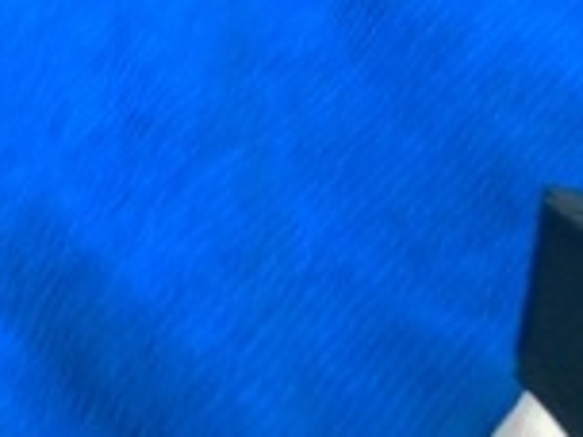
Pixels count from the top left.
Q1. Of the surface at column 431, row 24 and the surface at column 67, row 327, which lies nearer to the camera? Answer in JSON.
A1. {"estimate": "surface at column 67, row 327"}

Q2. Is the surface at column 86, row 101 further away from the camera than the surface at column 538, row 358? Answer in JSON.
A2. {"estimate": true}

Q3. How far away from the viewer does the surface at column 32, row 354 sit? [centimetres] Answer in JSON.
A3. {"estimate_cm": 12.5}

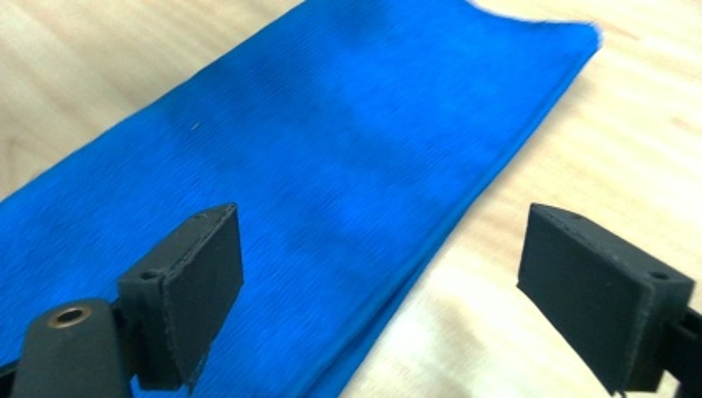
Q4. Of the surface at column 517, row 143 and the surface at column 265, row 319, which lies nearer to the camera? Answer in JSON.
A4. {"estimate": "surface at column 265, row 319"}

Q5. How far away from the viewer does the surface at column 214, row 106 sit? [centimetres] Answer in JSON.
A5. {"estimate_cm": 18.6}

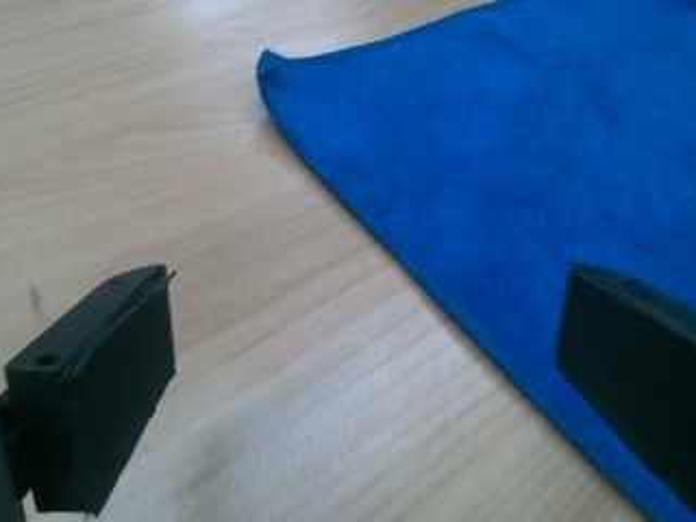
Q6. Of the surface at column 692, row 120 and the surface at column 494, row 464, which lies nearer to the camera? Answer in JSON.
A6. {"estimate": "surface at column 494, row 464"}

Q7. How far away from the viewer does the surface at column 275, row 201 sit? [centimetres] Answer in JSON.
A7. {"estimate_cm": 18.3}

